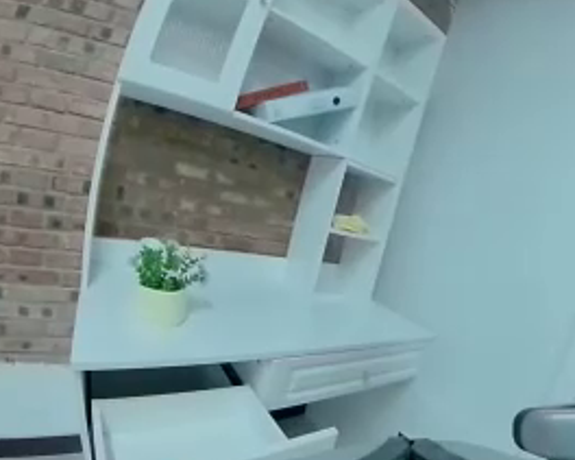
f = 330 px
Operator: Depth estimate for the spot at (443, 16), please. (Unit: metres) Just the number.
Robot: 1.54
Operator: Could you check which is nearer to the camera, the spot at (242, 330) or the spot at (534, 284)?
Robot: spot at (242, 330)
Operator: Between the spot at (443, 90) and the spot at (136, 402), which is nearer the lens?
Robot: spot at (136, 402)
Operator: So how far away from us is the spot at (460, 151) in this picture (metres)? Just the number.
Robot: 1.34
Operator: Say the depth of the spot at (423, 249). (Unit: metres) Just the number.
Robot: 1.42
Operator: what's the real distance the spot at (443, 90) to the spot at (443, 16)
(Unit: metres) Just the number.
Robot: 0.48
